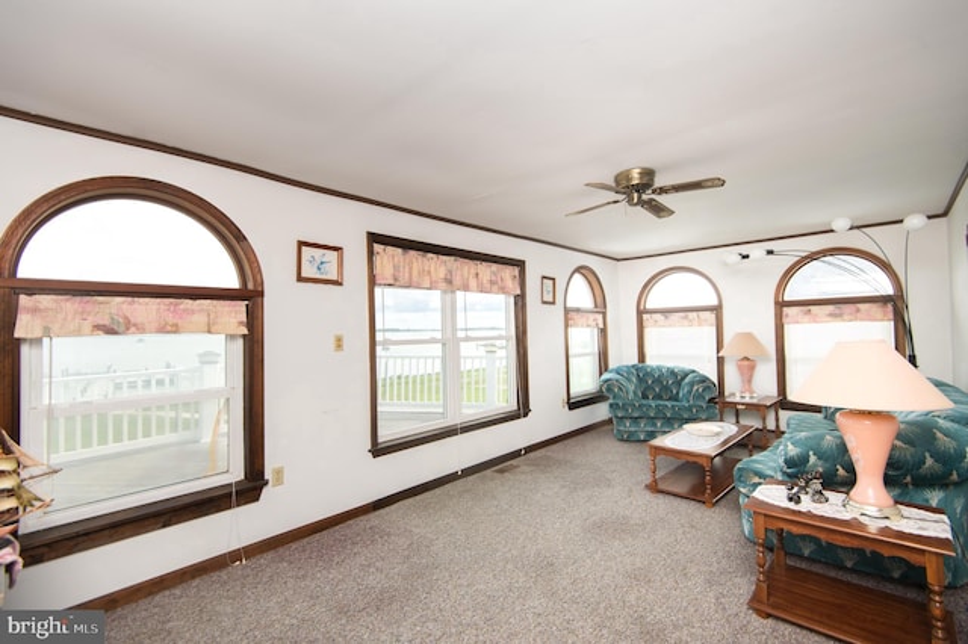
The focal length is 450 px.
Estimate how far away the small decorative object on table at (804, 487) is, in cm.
215.7
